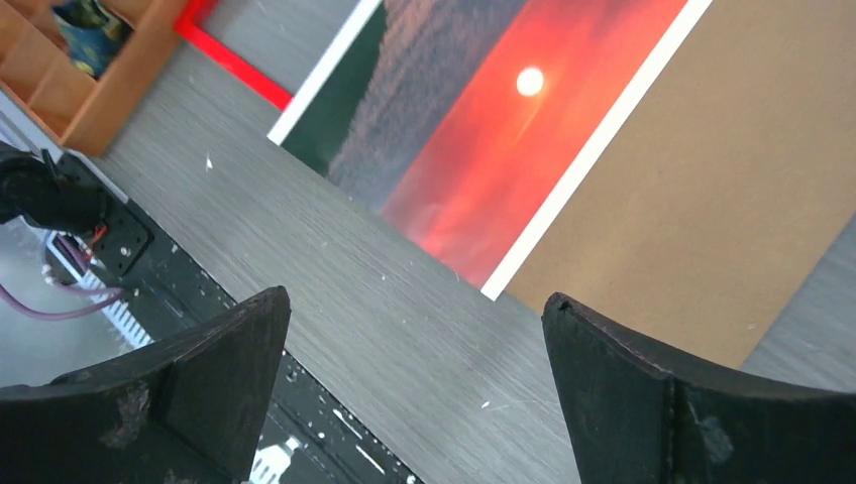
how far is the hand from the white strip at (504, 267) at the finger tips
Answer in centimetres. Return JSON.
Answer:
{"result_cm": 28.4}
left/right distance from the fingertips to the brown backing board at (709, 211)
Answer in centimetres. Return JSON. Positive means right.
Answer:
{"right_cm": 25.7}
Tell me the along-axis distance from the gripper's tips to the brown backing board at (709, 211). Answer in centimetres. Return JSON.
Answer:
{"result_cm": 18.7}
